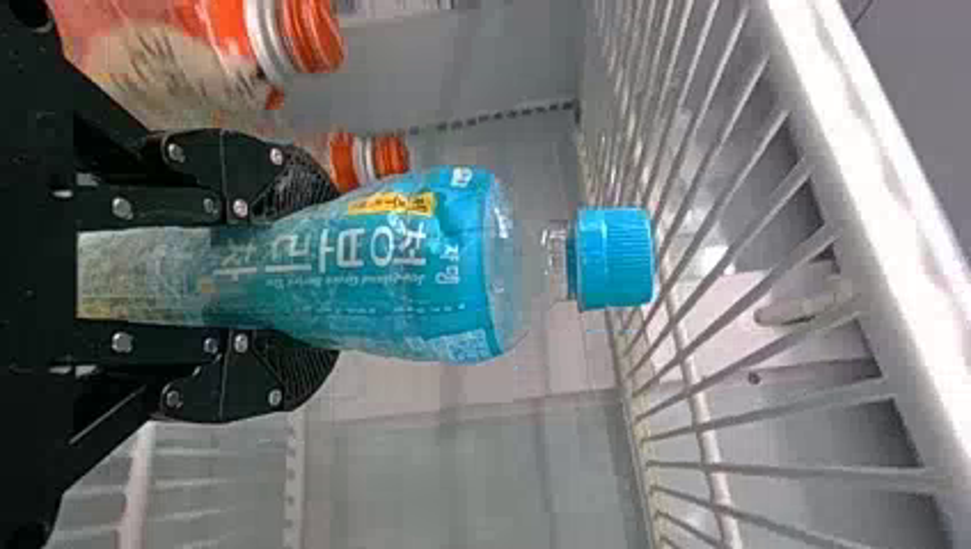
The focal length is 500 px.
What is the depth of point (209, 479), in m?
0.313
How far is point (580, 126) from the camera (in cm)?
48.9
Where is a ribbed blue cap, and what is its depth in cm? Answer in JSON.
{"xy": [614, 248], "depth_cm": 13.8}
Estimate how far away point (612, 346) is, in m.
0.419
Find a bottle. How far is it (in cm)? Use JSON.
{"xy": [401, 271], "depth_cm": 12.5}
